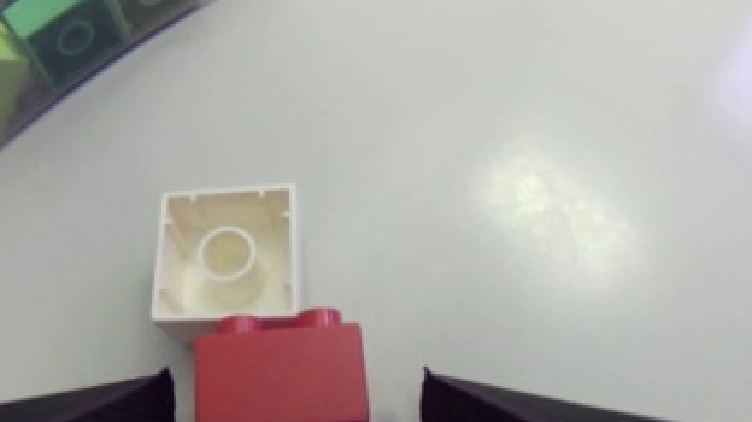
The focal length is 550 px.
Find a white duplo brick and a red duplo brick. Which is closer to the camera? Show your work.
White duplo brick: at (227, 254), depth ≈ 12.0 cm
Red duplo brick: at (280, 374), depth ≈ 9.9 cm
Compare the depths: 9.9 < 12.0
Closer: red duplo brick
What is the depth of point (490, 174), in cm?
14.8
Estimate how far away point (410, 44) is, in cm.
17.1
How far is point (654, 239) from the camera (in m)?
0.135
